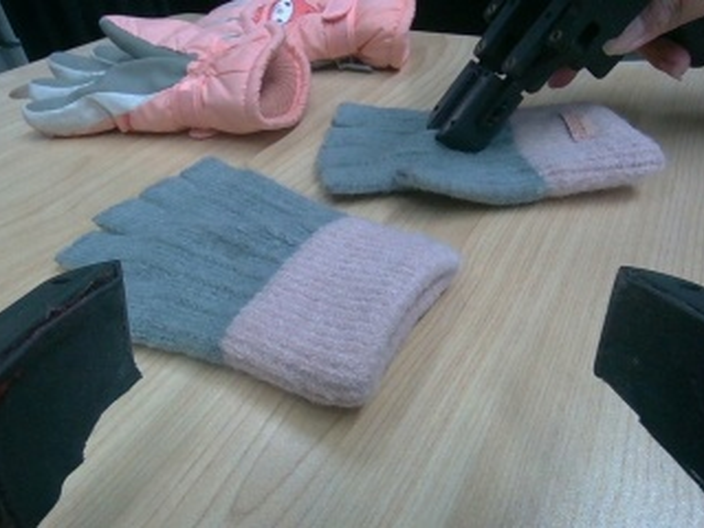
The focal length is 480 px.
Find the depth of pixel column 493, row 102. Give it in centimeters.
23.4 centimetres from the camera.
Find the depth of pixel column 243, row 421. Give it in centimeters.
14.5 centimetres from the camera.
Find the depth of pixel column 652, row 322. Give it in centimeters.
8.1 centimetres from the camera.
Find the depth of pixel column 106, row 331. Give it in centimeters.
7.9 centimetres from the camera.
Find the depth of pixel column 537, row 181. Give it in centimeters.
22.5 centimetres from the camera.
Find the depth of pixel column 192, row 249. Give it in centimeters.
19.4 centimetres from the camera.
